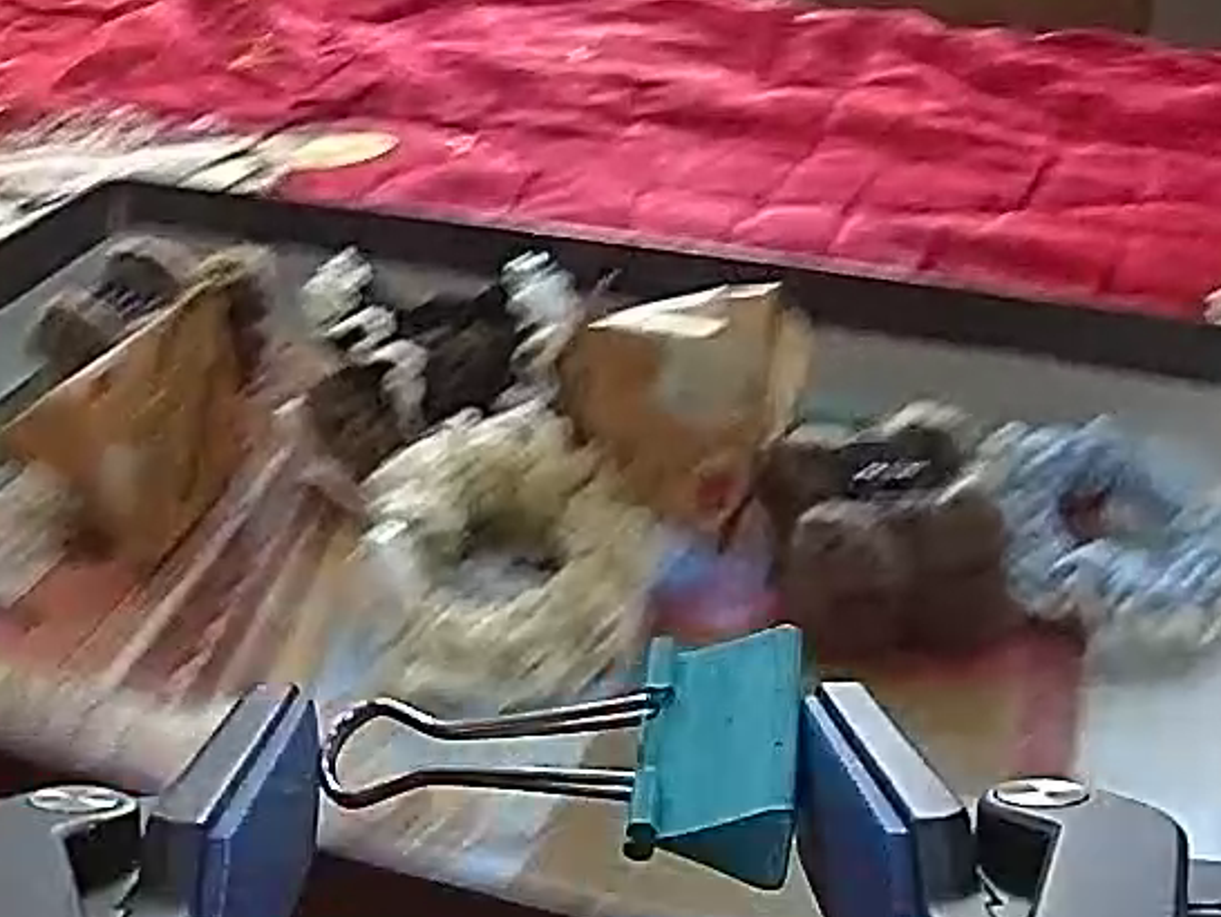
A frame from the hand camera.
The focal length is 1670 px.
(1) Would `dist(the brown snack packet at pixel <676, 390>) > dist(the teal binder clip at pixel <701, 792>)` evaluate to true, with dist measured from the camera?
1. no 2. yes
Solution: 2
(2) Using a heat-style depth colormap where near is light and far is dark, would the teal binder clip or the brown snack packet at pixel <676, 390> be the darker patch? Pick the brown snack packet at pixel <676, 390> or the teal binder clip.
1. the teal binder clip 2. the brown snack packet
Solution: 2
